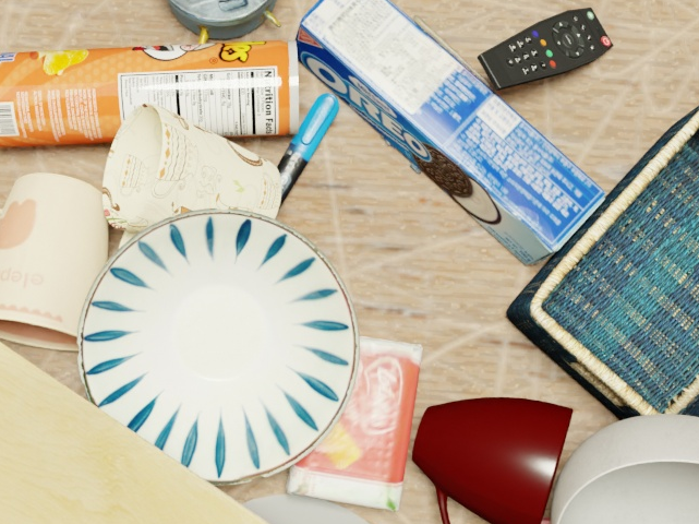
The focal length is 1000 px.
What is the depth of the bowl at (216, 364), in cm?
65.7
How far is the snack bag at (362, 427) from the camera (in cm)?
67.6
